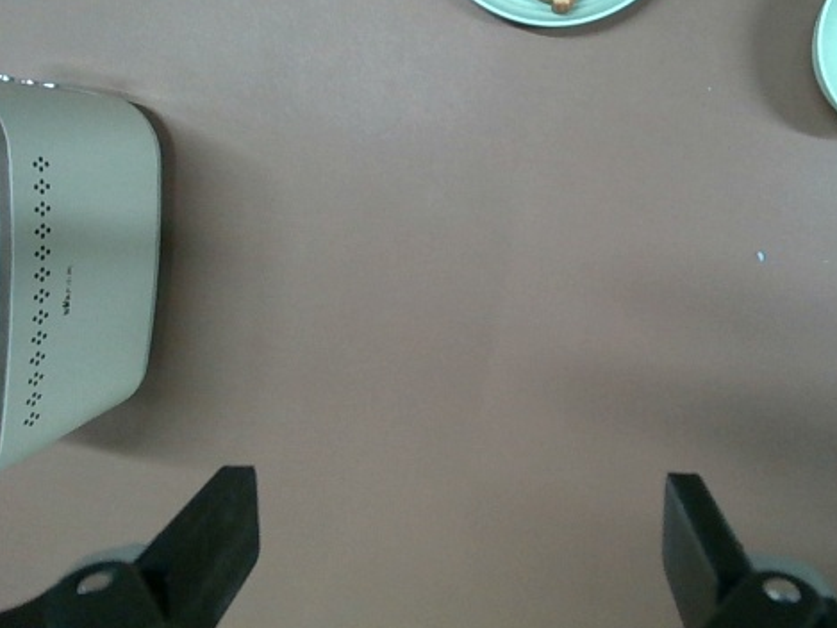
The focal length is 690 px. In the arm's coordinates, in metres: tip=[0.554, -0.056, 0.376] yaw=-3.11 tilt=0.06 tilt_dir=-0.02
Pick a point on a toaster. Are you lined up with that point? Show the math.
Toaster: at (34, 279)
Spot straight below the gripper: (521, 286)
Gap right in the image: about -0.283 m
Gap up in the image: about 0.028 m
Image right, in the arm's axes = (cos(yaw), sin(yaw)) = (cos(-3.11), sin(-3.11)) = (-1.000, -0.032)
Image up, in the arm's axes = (-sin(yaw), cos(yaw)) = (0.032, -1.000)
Move = gap right * image right + gap up * image up = -0.283 * (-1.000, -0.032) + 0.028 * (0.032, -1.000) = (0.284, -0.019) m
New position = tip + move = (0.554, -0.056) + (0.284, -0.019) = (0.838, -0.075) m
Distance to move = sqrt(0.284^2 + (-0.019)^2) = 0.285 m
Lined up (within 0.02 m)? 0.285 >= 0.02, so no
